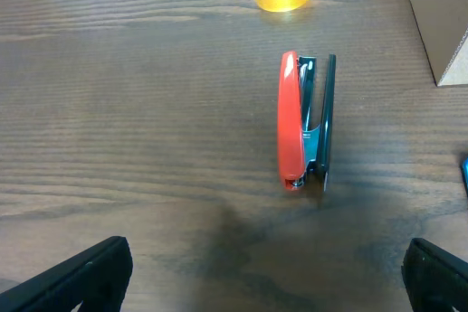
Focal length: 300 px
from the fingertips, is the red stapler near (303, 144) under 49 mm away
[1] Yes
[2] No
[2] No
